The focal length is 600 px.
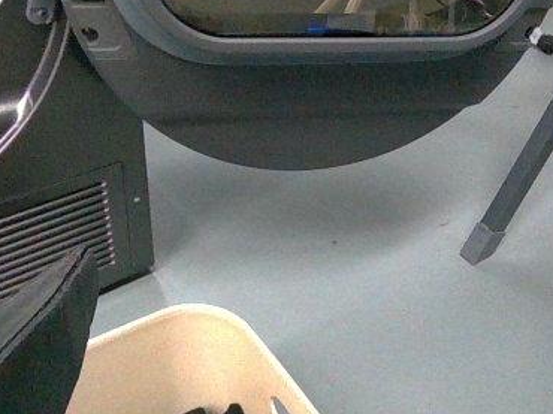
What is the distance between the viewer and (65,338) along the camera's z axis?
0.089 m

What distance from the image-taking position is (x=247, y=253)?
97.1 cm

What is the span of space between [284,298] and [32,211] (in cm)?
38.0

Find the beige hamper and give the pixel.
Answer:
[163, 368]

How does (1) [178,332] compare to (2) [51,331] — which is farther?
(1) [178,332]

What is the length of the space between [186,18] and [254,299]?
49.1 centimetres

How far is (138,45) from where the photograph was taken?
0.510m

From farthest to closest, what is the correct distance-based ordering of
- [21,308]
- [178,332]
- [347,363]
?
[347,363], [178,332], [21,308]

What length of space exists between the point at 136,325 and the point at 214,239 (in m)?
0.549

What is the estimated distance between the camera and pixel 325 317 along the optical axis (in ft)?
2.809

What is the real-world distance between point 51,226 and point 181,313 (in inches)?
12.05

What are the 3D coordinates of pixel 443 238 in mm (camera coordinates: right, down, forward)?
(289, 54, 1038)

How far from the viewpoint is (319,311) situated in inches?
34.05

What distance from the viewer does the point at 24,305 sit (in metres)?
0.082

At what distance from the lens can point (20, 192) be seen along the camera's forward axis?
25.62 inches

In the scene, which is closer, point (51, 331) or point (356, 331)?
point (51, 331)

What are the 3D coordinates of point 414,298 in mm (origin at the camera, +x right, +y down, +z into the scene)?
(206, 135, 901)

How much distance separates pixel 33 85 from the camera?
572mm
